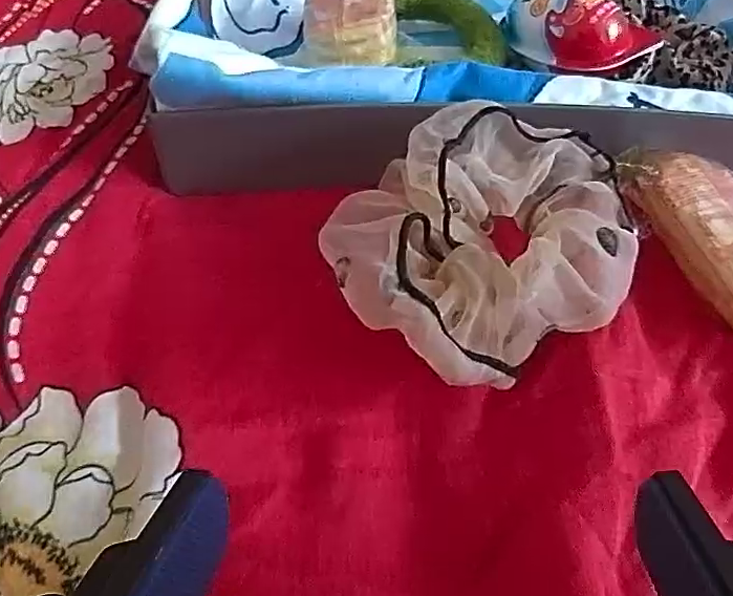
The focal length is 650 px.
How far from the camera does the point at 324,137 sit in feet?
0.747

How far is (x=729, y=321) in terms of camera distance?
189 mm

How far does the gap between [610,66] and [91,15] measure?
10.66 inches

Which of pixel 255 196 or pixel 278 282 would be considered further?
pixel 255 196

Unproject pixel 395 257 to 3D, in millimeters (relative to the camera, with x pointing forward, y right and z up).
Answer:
(164, 7, 10)

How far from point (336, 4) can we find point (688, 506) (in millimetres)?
234

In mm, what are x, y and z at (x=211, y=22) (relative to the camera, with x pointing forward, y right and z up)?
(276, -74, 126)

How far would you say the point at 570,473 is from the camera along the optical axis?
164 mm

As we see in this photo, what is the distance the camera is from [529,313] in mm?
161

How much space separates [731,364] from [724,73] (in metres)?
0.158

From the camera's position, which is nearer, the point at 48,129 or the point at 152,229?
the point at 152,229

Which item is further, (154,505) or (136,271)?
(136,271)

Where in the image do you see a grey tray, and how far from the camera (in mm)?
(292, 140), 228 mm

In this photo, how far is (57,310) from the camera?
0.205 m

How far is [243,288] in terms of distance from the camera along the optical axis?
0.706 ft

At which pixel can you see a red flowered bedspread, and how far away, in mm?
(344, 533), 163 mm

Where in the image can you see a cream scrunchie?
(491,245)

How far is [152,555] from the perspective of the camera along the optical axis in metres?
0.089

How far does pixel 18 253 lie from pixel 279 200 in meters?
0.101

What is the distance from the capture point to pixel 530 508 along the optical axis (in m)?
0.161
